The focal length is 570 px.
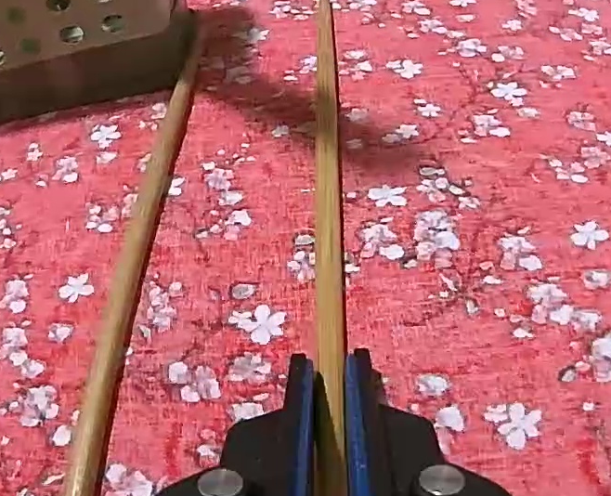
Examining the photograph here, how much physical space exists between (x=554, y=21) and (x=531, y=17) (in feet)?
0.03

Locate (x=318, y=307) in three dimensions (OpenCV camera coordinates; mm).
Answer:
(3, 15, 142)

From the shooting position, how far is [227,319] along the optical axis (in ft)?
0.48

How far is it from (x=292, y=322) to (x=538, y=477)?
2.76 inches

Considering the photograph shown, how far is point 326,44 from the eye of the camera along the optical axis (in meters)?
0.21

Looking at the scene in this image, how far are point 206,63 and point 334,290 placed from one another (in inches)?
4.74

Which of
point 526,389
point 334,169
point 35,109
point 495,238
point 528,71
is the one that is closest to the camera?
point 526,389

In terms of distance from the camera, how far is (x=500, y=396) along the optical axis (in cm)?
12.4

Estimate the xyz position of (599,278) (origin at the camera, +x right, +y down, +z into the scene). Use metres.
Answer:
(0.078, 0.009, 0.138)

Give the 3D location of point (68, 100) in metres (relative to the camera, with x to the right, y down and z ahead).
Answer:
(-0.096, -0.059, 0.213)

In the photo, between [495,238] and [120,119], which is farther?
[120,119]

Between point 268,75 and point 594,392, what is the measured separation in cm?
15.5

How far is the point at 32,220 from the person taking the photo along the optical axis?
17.7cm

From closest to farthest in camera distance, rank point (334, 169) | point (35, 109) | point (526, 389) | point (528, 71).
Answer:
point (526, 389), point (334, 169), point (528, 71), point (35, 109)

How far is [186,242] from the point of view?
6.43 inches

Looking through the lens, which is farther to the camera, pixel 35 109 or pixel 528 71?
pixel 35 109

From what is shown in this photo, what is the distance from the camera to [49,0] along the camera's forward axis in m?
0.18

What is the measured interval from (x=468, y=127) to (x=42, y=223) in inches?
5.65

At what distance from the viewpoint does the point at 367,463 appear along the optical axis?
0.08m

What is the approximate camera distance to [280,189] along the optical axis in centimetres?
17.1

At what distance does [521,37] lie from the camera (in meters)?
0.21

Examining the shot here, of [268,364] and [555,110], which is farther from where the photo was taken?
[555,110]
